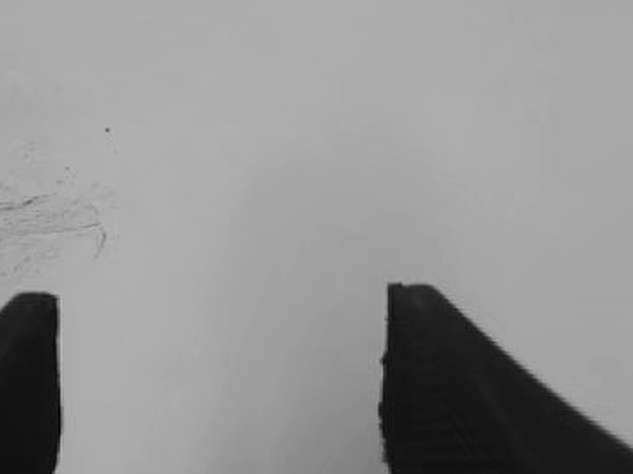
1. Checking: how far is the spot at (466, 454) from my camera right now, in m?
Approx. 0.092m
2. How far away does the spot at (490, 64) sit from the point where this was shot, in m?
Approx. 0.479m
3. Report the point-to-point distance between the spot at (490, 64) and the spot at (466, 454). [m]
Approx. 0.413m
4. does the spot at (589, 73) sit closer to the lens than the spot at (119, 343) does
No
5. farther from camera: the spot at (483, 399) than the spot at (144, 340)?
No
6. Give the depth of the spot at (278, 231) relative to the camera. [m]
Approx. 0.411m
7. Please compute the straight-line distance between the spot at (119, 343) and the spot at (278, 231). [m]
Approx. 0.093m
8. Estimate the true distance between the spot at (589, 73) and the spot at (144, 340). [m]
Approx. 0.284m
